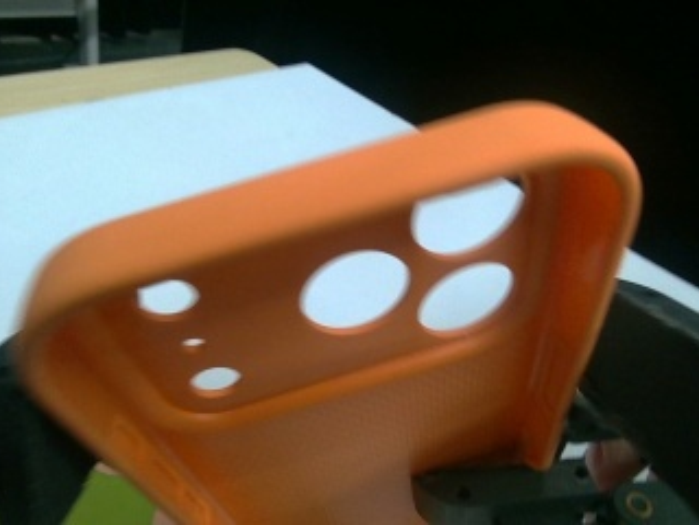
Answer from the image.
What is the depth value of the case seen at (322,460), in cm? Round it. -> Its depth is about 10 centimetres.
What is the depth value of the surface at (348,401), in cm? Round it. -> Its depth is about 9 centimetres.
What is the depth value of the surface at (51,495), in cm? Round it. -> Its depth is about 6 centimetres.
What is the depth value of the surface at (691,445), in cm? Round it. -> Its depth is about 7 centimetres.
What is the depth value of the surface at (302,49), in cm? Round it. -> Its depth is about 140 centimetres.
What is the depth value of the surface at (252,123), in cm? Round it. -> Its depth is about 40 centimetres.
